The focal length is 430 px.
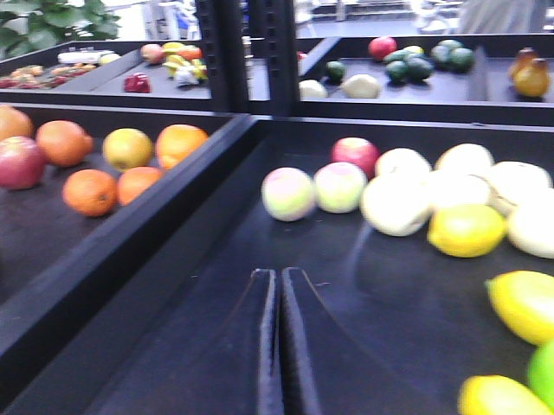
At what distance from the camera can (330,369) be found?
0.231ft

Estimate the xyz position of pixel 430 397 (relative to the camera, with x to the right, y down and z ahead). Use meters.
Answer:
(0.135, 0.177, 0.375)

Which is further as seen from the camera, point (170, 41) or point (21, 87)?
point (170, 41)

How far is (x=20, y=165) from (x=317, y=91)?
0.63 m

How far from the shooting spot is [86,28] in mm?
2652

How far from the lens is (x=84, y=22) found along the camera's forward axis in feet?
8.47

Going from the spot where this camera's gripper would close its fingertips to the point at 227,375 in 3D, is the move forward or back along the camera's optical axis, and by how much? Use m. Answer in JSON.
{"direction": "back", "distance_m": 0.052}

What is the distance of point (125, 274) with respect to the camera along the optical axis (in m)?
0.49

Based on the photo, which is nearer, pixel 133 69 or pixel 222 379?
pixel 222 379

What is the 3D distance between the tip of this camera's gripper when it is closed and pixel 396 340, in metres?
0.35

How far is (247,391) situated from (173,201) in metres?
0.54

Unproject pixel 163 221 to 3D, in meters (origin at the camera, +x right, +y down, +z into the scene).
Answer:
(-0.145, 0.036, 0.555)

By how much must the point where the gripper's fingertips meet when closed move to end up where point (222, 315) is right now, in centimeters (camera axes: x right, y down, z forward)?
(-5.9, 10.5, 35.9)

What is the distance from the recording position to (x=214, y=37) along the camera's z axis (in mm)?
833

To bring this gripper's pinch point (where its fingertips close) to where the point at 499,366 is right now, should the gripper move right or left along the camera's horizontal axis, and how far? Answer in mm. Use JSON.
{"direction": "right", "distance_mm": 206}

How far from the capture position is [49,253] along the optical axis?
1.994 feet

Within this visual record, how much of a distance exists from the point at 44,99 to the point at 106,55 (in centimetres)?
59.7

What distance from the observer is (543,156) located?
0.71 meters

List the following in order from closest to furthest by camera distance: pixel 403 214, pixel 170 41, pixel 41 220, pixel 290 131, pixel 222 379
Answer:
1. pixel 222 379
2. pixel 403 214
3. pixel 41 220
4. pixel 290 131
5. pixel 170 41

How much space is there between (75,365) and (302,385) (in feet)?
1.35

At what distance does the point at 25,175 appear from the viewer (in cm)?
77.1

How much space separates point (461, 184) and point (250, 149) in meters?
0.39

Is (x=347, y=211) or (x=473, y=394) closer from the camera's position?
(x=473, y=394)

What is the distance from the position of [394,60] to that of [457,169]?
0.81 meters

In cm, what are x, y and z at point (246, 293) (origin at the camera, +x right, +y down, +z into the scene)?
(-0.7, 2.3, 9.9)

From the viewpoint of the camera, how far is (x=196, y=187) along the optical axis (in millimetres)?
631

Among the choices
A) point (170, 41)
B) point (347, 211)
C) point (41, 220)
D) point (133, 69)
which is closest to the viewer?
point (347, 211)
